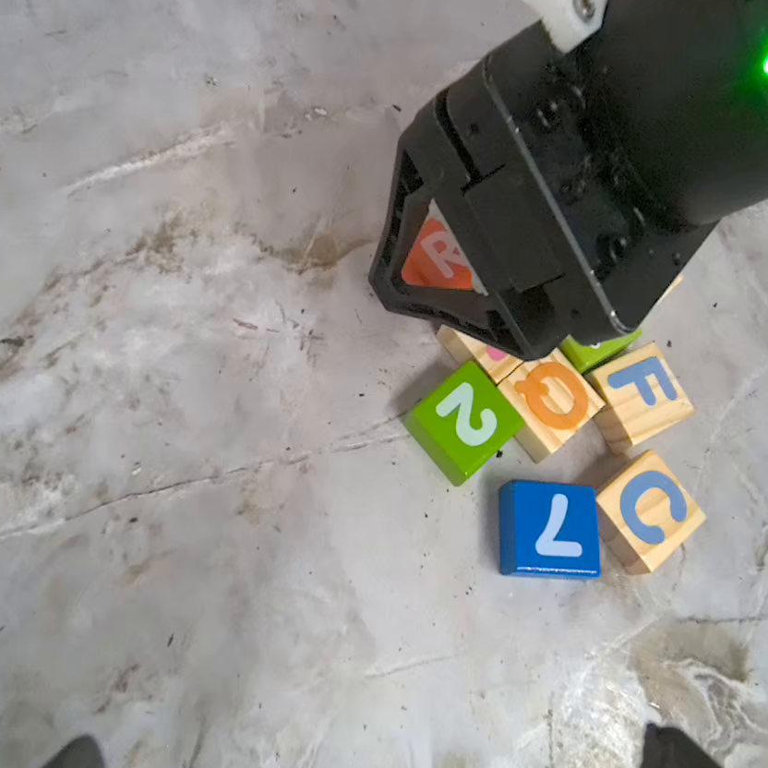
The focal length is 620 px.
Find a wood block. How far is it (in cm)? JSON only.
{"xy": [634, 380], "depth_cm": 23.0}
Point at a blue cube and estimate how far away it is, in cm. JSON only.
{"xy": [548, 519], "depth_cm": 20.8}
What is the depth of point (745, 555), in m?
0.232
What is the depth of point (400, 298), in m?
0.220
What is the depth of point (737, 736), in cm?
21.2
